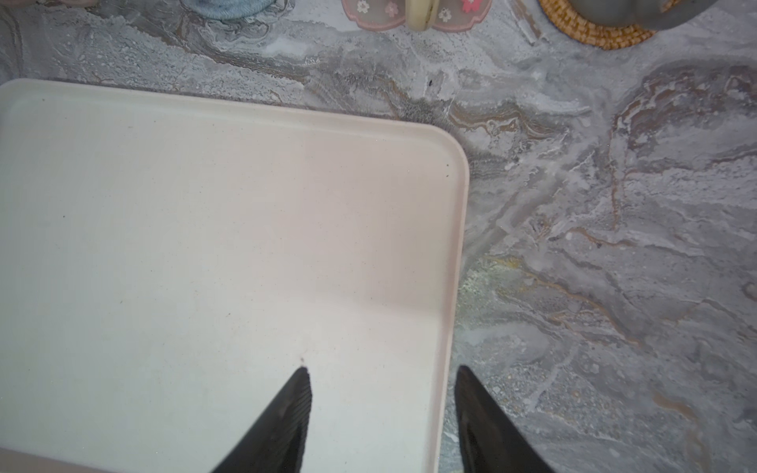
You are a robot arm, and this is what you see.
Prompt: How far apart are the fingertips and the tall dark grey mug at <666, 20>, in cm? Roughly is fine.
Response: About 24 centimetres from the tall dark grey mug at <666, 20>.

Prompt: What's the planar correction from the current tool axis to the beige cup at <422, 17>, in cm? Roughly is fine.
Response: To center the beige cup at <422, 17> on the tool axis, the gripper moves 3 centimetres to the right and 12 centimetres up.

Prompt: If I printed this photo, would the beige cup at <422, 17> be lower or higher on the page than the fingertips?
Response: The beige cup at <422, 17> is higher in the photo.

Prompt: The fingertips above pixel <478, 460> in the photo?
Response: Yes.

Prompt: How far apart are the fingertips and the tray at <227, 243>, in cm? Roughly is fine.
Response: About 16 centimetres from the tray at <227, 243>.

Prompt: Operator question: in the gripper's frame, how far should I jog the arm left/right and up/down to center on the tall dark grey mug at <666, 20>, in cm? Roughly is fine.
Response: The sideways and vertical offset from the gripper's axis to the tall dark grey mug at <666, 20> is 16 centimetres to the right and 12 centimetres up.

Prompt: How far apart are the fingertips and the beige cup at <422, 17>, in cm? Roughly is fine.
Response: About 18 centimetres from the beige cup at <422, 17>.

